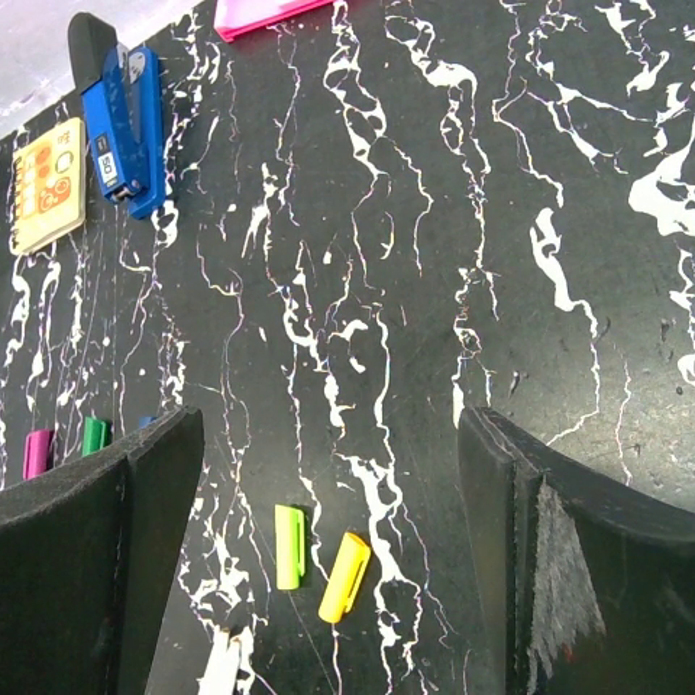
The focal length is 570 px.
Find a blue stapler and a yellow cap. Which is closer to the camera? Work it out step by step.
Blue stapler: at (116, 78), depth ~ 41.1 cm
Yellow cap: at (354, 553), depth ~ 27.3 cm
Compare the depths: 27.3 < 41.1
Closer: yellow cap
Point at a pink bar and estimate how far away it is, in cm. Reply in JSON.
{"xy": [238, 25], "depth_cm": 39.7}
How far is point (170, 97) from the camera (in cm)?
43.5
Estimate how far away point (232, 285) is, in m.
0.361
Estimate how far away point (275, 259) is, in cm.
34.8
